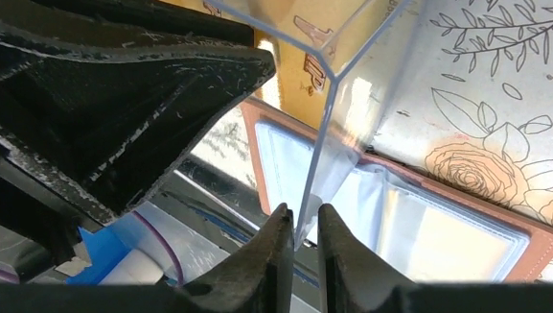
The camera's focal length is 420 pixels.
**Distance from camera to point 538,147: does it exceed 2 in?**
yes

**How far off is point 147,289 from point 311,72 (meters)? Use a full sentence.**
The distance from point 311,72 to point 147,289 is 0.148 m.

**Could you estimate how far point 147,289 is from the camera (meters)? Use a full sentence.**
Point 147,289 lies at roughly 0.035 m from the camera.

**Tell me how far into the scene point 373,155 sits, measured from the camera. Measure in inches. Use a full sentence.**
Point 373,155 appears at a camera distance of 7.4 in.

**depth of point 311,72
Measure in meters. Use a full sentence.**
Point 311,72 has a depth from the camera of 0.173 m.

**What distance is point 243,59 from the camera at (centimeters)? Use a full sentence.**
Point 243,59 lies at roughly 14.5 cm from the camera.

